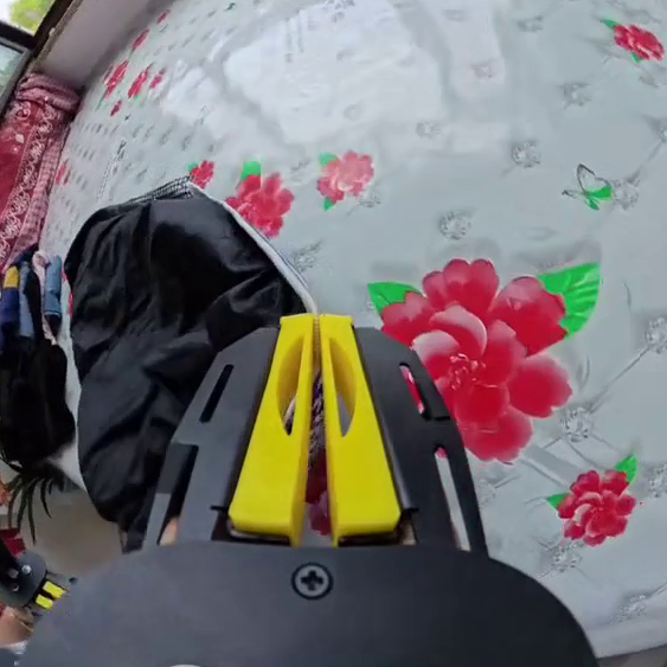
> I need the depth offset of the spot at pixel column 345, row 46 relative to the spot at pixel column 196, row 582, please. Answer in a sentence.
Compared with the spot at pixel column 196, row 582, the spot at pixel column 345, row 46 is farther from the lens by 351 millimetres.
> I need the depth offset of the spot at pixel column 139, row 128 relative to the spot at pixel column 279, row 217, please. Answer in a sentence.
Compared with the spot at pixel column 279, row 217, the spot at pixel column 139, row 128 is farther from the lens by 272 millimetres.
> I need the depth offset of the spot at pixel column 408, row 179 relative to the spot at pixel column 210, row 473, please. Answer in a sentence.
Compared with the spot at pixel column 210, row 473, the spot at pixel column 408, row 179 is farther from the lens by 272 millimetres.
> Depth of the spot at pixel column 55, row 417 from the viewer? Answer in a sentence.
The camera sees the spot at pixel column 55, row 417 at a depth of 694 millimetres.
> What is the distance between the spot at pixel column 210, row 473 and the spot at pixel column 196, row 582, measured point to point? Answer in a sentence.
Going straight from the spot at pixel column 210, row 473 to the spot at pixel column 196, row 582 covers 26 millimetres.
